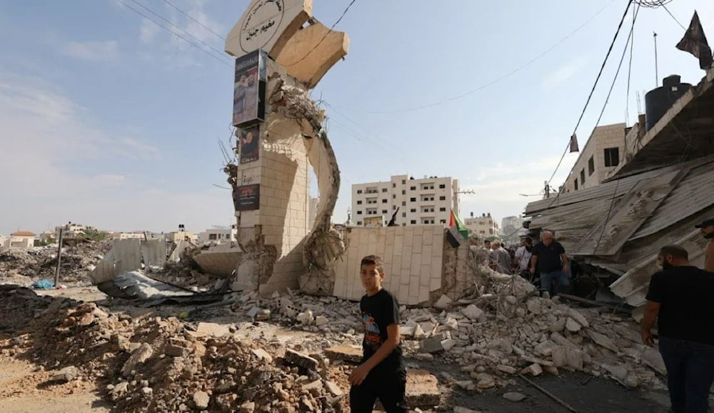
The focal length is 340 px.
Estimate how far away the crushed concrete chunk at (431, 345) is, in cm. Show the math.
Edges: (419, 347), (444, 347)
True size ~ 38.6 cm
Size in the image = 444 - 419 = 25 px
Depth = focal length * true size / size in the image = 340 * 38.6 / 25 = 525.0 cm
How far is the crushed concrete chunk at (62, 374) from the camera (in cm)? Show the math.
Edges: (49, 380), (79, 370)
True size ~ 36.5 cm
Size in the image = sqrt((79 - 49)**2 + (380 - 370)**2) = 32 px
Depth = focal length * true size / size in the image = 340 * 36.5 / 32 = 387.8 cm
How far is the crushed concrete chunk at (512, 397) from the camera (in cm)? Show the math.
Edges: (502, 396), (526, 397)
True size ~ 27.0 cm
Size in the image = sqrt((526 - 502)**2 + (397 - 396)**2) = 24 px
Depth = focal length * true size / size in the image = 340 * 27.0 / 24 = 382.5 cm
